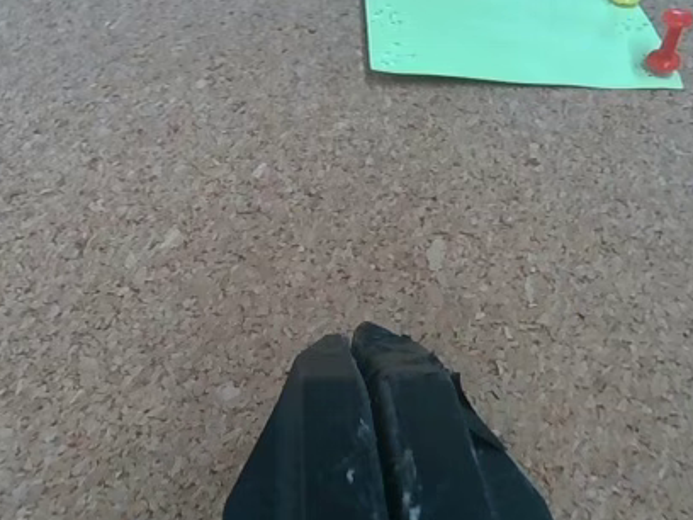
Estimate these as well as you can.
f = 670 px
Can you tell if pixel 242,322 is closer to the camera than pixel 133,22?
yep
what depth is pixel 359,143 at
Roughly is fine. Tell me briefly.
Looks like 146 millimetres.
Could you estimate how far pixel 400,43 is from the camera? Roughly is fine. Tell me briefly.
174 millimetres from the camera.
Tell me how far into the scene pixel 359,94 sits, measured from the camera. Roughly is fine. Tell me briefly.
159 millimetres, roughly.
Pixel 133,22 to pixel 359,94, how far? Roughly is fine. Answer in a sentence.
They're about 68 millimetres apart.
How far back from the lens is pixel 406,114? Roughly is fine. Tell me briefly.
Approximately 154 millimetres.
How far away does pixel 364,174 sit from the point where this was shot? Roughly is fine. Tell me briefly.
Depth: 139 millimetres.
